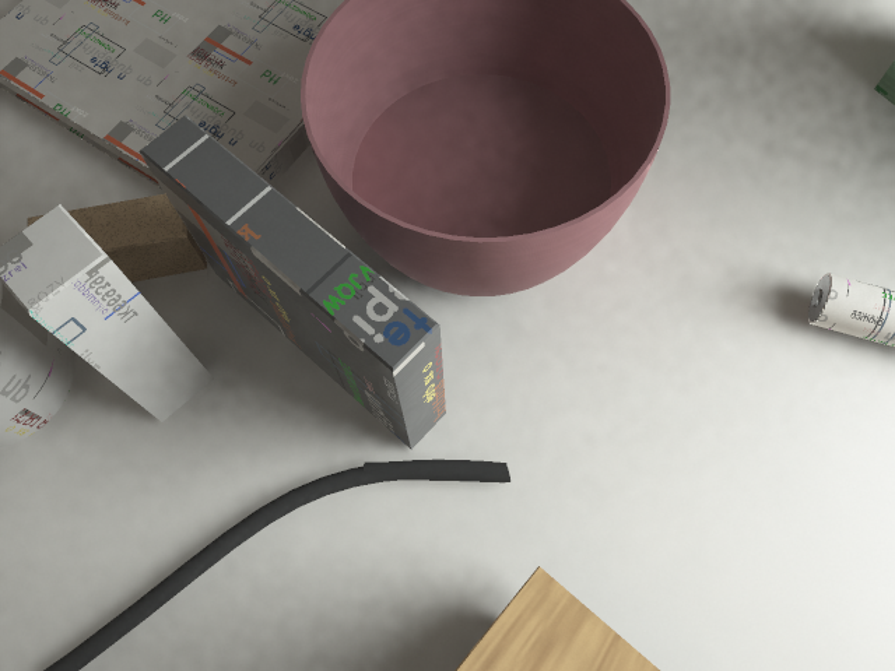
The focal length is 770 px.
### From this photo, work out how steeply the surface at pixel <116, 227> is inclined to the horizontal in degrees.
around 0 deg

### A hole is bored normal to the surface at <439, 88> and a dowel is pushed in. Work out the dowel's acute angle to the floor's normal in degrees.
around 1 deg

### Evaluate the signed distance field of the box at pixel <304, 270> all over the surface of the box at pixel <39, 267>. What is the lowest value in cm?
around 3.0 cm

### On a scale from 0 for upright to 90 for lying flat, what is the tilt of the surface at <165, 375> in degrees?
around 0 deg

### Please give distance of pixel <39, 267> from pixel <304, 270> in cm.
around 7.1 cm

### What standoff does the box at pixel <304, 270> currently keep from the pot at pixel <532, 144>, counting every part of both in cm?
around 2.1 cm

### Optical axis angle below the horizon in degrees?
around 67 deg

